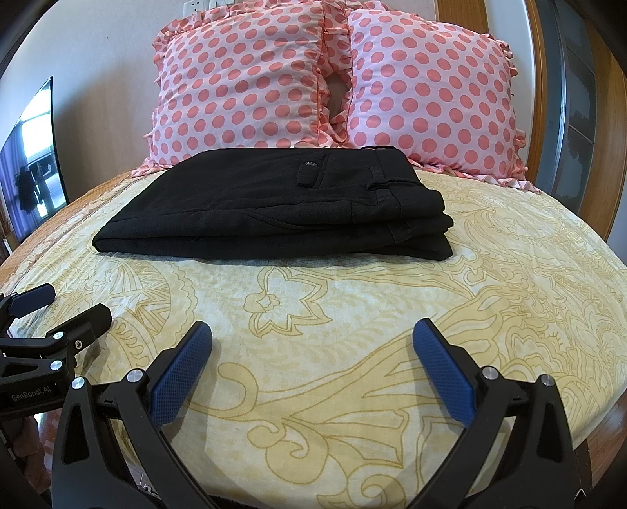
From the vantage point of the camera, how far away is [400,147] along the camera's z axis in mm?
398

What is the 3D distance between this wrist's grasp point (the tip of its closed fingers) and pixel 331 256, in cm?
5.6

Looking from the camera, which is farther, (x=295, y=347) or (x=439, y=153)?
(x=439, y=153)

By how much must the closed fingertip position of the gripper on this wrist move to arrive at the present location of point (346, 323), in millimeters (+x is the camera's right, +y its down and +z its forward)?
(16, -1, -8)

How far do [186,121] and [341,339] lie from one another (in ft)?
1.758

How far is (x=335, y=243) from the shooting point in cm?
15.7

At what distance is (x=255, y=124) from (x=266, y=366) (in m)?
0.447

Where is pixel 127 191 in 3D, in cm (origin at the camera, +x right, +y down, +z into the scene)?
(-36.3, -12.4, 36.0)

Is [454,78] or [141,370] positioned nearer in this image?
[141,370]

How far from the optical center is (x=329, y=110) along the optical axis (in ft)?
1.558

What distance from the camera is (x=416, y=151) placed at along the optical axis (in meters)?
0.393

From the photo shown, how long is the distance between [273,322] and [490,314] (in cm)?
12.9

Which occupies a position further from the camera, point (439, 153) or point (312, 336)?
point (439, 153)

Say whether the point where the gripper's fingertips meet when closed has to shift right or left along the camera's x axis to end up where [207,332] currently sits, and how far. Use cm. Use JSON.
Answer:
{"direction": "left", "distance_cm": 5.2}

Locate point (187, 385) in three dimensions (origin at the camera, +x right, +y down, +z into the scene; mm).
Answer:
(-49, 51, 75)

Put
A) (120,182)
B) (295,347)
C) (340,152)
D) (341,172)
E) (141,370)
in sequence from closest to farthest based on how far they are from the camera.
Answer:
(141,370)
(295,347)
(341,172)
(340,152)
(120,182)

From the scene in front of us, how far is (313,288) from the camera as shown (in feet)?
0.471

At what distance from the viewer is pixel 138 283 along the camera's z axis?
0.146 meters

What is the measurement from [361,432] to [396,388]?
0.083 feet

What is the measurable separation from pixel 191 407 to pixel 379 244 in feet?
0.473

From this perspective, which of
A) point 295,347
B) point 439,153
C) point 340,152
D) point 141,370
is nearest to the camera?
point 141,370

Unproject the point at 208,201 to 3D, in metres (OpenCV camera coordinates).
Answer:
(-0.094, -0.048, 0.201)

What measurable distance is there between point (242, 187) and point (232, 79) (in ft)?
1.162

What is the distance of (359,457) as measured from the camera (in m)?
0.064

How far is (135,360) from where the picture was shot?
0.310 ft

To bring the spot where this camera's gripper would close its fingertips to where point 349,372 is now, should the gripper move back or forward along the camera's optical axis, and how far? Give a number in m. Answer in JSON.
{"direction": "back", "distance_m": 0.032}

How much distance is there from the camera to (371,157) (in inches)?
10.48
